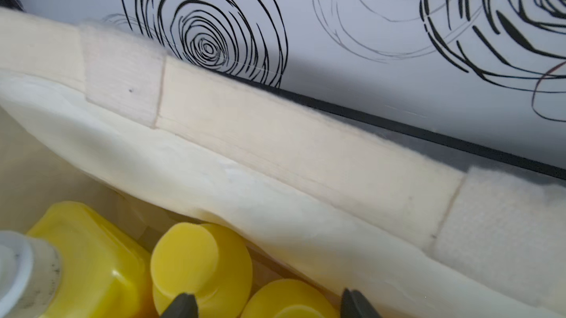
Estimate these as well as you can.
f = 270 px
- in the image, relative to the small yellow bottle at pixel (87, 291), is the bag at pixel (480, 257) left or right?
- Right.
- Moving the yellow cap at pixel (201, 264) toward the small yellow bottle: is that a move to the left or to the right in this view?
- Left.
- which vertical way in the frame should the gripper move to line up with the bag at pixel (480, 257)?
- Up.
